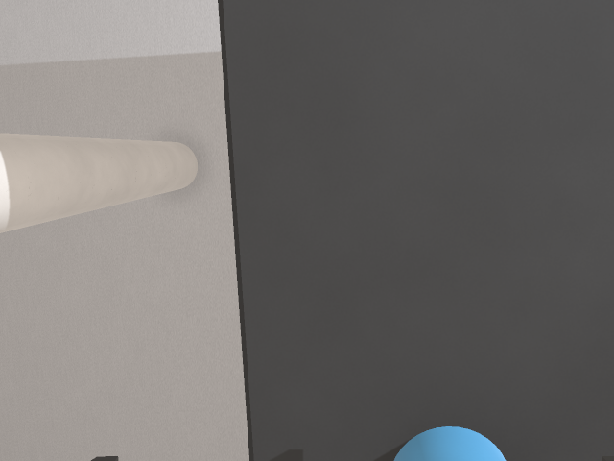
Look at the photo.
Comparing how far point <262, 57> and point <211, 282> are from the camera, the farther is point <211, 282>.
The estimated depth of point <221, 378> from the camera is 1.123 m.
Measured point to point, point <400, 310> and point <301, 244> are 0.040 m apart.
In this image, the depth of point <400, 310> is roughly 0.190 m.
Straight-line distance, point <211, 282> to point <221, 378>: 0.196 m.
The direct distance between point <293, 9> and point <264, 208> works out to 0.064 m.
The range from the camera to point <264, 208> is 0.187 m.
